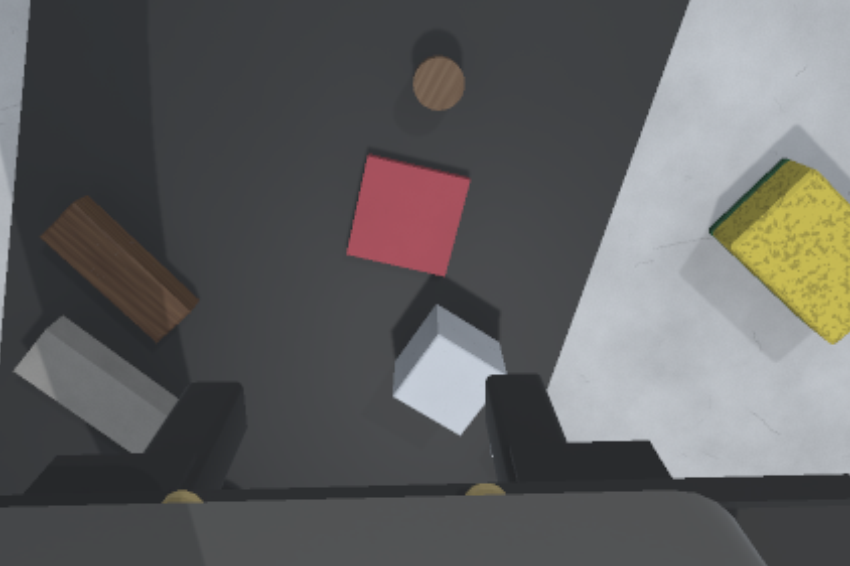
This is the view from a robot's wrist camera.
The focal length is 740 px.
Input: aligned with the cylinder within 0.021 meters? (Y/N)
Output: N.
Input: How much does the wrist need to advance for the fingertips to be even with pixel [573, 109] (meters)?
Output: 0.273 meters.
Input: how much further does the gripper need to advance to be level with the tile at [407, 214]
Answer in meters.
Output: 0.269 meters.
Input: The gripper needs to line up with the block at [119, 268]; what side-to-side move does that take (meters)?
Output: Left: 0.149 meters.
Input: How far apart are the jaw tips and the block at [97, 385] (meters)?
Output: 0.335 meters.
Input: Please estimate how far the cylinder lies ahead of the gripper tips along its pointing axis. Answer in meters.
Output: 0.251 meters.
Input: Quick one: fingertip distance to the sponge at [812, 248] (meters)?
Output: 0.325 meters.
